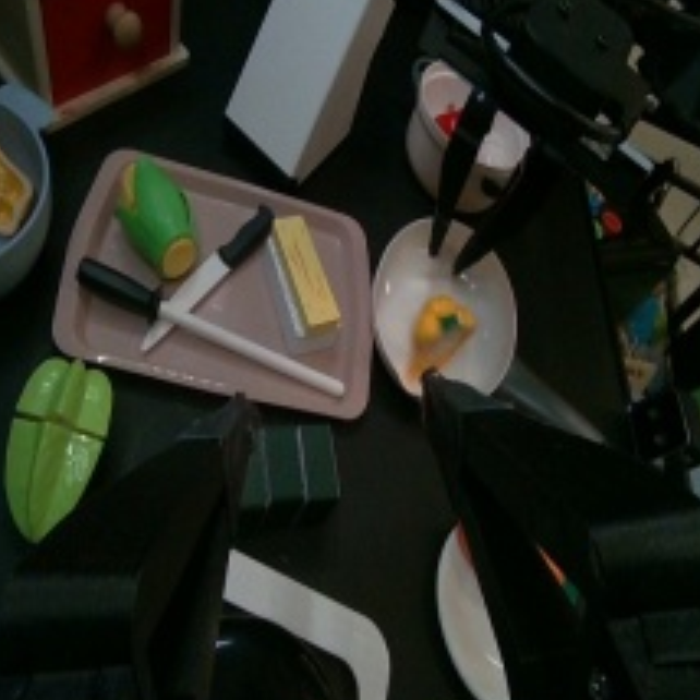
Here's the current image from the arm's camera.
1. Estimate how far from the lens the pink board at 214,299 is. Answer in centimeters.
37.2
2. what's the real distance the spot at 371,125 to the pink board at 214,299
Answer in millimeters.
244
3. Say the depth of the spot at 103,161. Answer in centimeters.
39.9
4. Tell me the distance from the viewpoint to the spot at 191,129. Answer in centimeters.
44.4
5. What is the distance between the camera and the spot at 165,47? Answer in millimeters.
456
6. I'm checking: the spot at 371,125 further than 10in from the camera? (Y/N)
Y.
